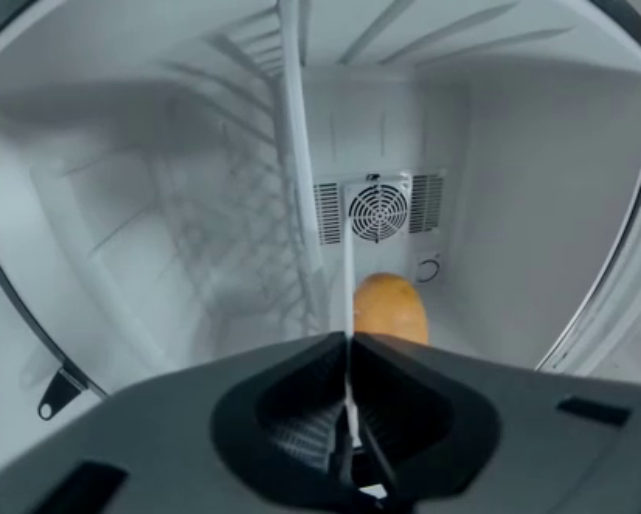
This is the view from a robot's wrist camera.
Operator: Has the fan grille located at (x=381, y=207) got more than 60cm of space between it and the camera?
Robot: No.
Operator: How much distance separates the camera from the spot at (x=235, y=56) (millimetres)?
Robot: Around 119mm.
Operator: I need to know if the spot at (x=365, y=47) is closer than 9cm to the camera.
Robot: No.
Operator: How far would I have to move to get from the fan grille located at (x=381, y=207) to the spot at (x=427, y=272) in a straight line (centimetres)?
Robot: Just about 15.6cm.
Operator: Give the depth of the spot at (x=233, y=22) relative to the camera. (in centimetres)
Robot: About 7.0cm.
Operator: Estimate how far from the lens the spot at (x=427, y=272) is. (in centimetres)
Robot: It's roughly 36.2cm from the lens.
